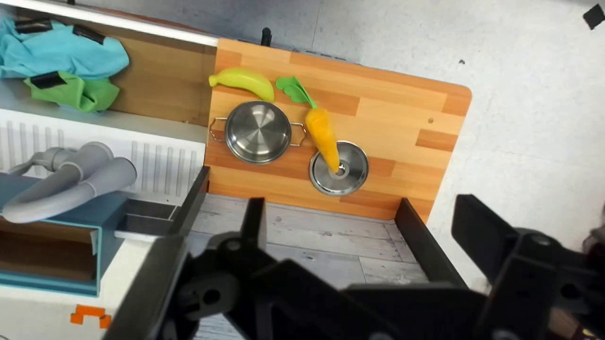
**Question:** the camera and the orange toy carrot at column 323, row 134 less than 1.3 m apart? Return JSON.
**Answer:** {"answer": true}

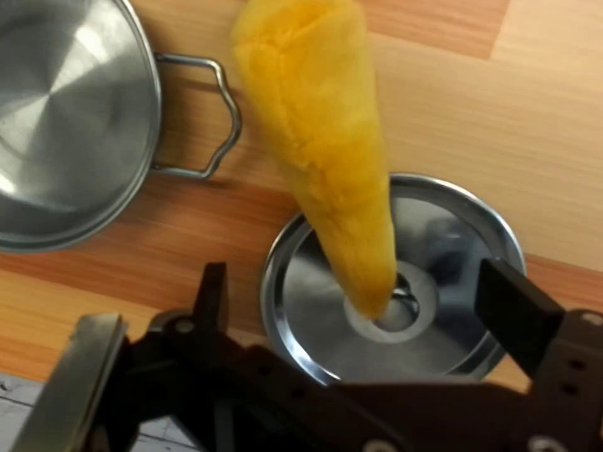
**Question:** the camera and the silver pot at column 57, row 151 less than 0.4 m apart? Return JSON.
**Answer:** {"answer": true}

